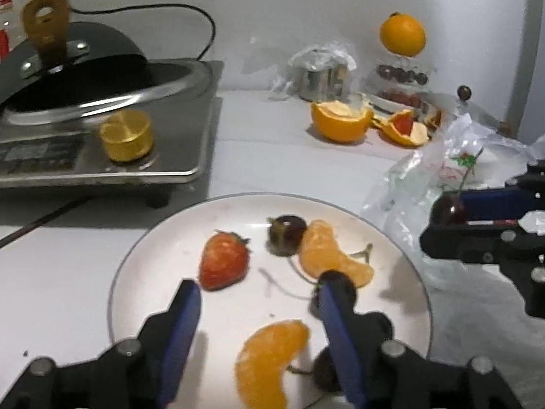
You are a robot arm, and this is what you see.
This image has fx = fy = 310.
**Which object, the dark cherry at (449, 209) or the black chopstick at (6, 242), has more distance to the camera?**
the black chopstick

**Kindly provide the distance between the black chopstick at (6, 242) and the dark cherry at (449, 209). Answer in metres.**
0.348 metres

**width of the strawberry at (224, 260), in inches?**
1.2 inches

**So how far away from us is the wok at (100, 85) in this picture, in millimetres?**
301 millimetres

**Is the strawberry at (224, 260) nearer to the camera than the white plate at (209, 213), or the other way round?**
the strawberry

